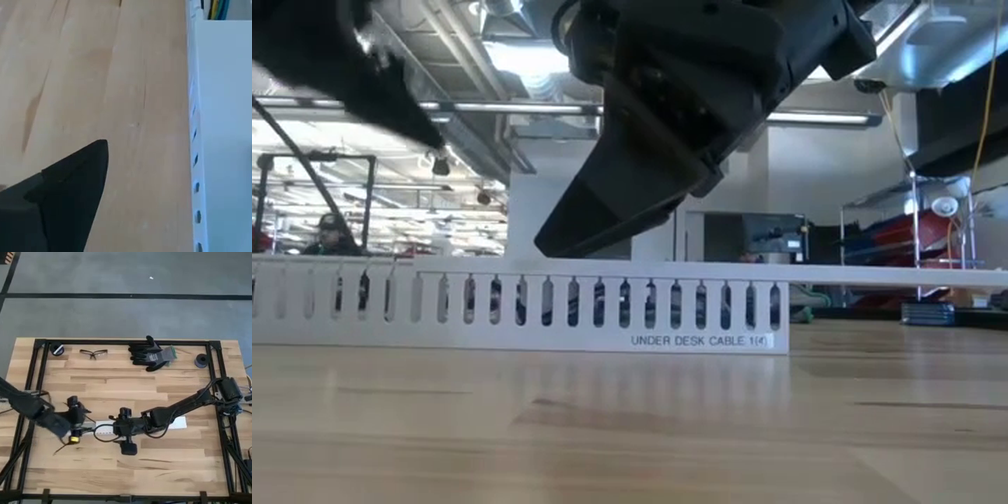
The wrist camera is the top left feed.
aligned with the flat white cover seen at (x=247, y=127) within 0.5 in?
(A) Yes
(B) No

(B) No

